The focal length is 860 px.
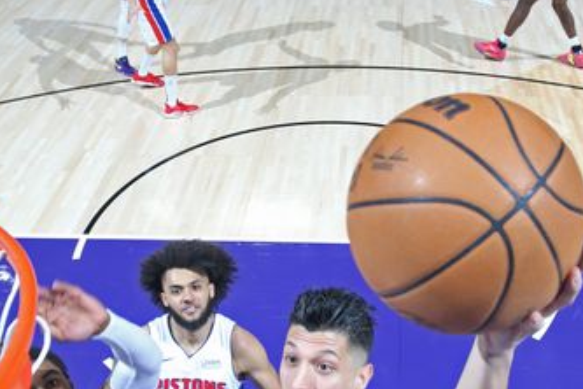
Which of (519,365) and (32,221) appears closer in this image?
(519,365)

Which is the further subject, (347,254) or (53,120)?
(53,120)

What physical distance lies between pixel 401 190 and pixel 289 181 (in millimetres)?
4094

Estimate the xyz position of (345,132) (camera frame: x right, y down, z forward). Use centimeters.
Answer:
(43, -48, 685)

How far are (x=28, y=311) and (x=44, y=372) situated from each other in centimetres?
39

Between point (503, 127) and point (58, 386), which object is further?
point (58, 386)

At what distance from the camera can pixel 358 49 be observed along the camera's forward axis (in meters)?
8.24

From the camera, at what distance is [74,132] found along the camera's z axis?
7014 mm

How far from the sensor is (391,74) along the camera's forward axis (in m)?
7.74

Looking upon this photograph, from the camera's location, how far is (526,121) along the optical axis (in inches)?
86.4

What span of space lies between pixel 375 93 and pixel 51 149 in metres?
2.69

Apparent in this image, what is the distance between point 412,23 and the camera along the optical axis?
880 centimetres

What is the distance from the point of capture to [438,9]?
359 inches

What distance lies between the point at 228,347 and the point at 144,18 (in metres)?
4.25

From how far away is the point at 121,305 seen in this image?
4923 millimetres

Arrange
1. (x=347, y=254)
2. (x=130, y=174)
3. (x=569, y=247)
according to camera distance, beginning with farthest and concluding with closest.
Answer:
1. (x=130, y=174)
2. (x=347, y=254)
3. (x=569, y=247)

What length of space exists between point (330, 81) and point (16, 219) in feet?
10.1

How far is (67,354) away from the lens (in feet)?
15.1

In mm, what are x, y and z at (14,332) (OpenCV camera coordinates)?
(-709, 355, 2215)

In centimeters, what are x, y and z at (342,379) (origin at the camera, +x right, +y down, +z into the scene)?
(13, 47, 214)

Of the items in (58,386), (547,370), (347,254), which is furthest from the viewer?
(347,254)

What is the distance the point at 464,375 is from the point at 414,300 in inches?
12.7

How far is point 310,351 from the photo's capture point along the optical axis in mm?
2130
